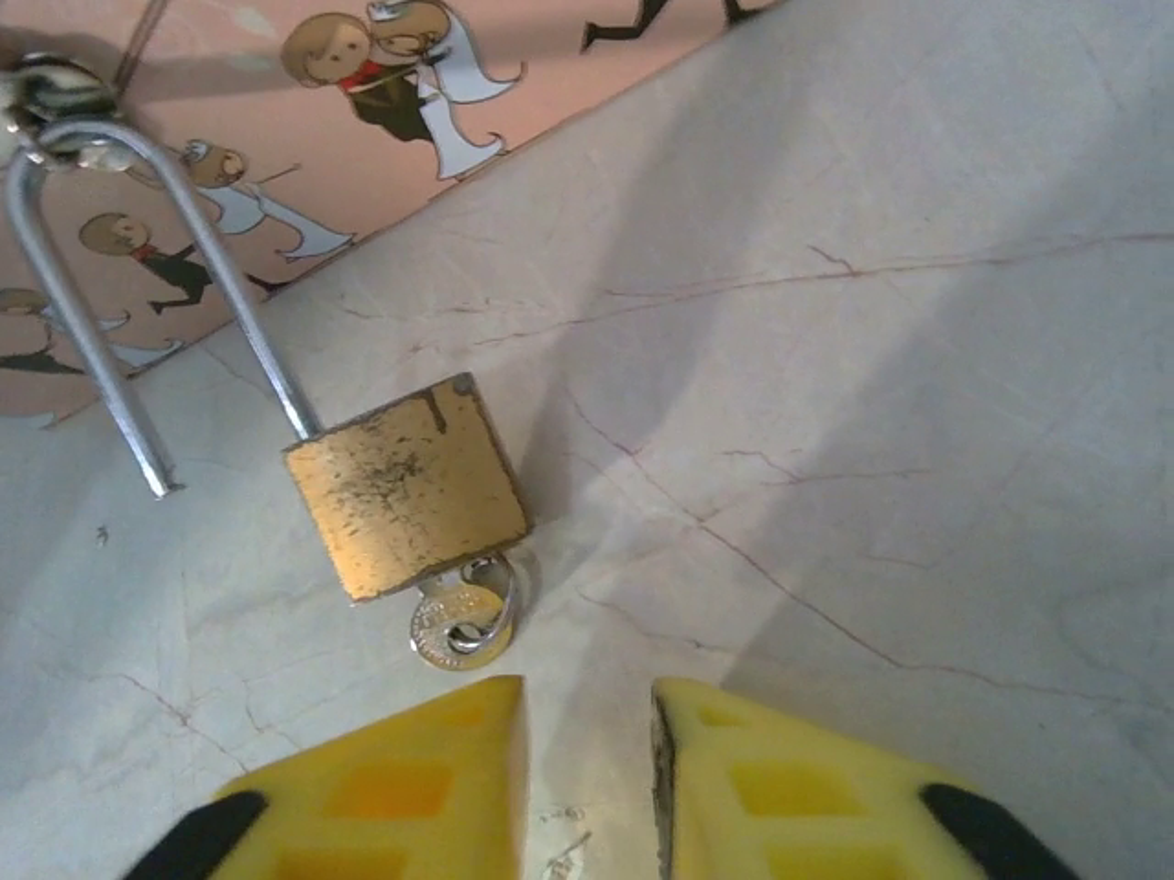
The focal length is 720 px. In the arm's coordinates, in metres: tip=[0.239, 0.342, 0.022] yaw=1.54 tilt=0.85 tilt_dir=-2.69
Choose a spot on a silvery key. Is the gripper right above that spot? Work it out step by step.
Silvery key: at (461, 626)
Spot straight below the gripper: (620, 708)
Gap right in the picture ≈ -0.024 m
Gap up in the picture ≈ 0.012 m
Picture right, in the arm's axes = (cos(yaw), sin(yaw)) = (cos(1.54), sin(1.54)) = (0.031, 1.000)
Picture up, in the arm's axes = (-sin(yaw), cos(yaw)) = (-1.000, 0.031)
Move = gap right * picture right + gap up * picture up = -0.024 * (0.031, 1.000) + 0.012 * (-1.000, 0.031) = (-0.013, -0.024) m
Goal = tip + move = (0.239, 0.342) + (-0.013, -0.024) = (0.226, 0.318) m
Length of the move = sqrt((-0.013)^2 + (-0.024)^2) = 0.027 m
Lined up (within 0.02 m)? 0.027 >= 0.02, so no
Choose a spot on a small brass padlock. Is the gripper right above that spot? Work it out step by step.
Small brass padlock: at (402, 484)
Spot straight below the gripper: (620, 708)
Gap right in the picture ≈ -0.024 m
Gap up in the picture ≈ 0.031 m
Picture right, in the arm's axes = (cos(yaw), sin(yaw)) = (cos(1.54), sin(1.54)) = (0.031, 1.000)
Picture up, in the arm's axes = (-sin(yaw), cos(yaw)) = (-1.000, 0.031)
Move = gap right * picture right + gap up * picture up = -0.024 * (0.031, 1.000) + 0.031 * (-1.000, 0.031) = (-0.032, -0.023) m
Goal = tip + move = (0.239, 0.342) + (-0.032, -0.023) = (0.207, 0.319) m
Length of the move = sqrt((-0.032)^2 + (-0.023)^2) = 0.039 m
Lined up (within 0.02 m)? 0.039 >= 0.02, so no
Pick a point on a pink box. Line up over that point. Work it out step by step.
Pink box: at (276, 165)
Spot straight below the gripper: (620, 708)
Gap right in the picture ≈ -0.049 m
Gap up in the picture ≈ 0.087 m
Picture right, in the arm's axes = (cos(yaw), sin(yaw)) = (cos(1.54), sin(1.54)) = (0.031, 1.000)
Picture up, in the arm's axes = (-sin(yaw), cos(yaw)) = (-1.000, 0.031)
Move = gap right * picture right + gap up * picture up = -0.049 * (0.031, 1.000) + 0.087 * (-1.000, 0.031) = (-0.089, -0.046) m
Goal = tip + move = (0.239, 0.342) + (-0.089, -0.046) = (0.150, 0.296) m
Length of the move = sqrt((-0.089)^2 + (-0.046)^2) = 0.100 m
Already lined up (within 0.02 m)? 0.100 >= 0.02, so no
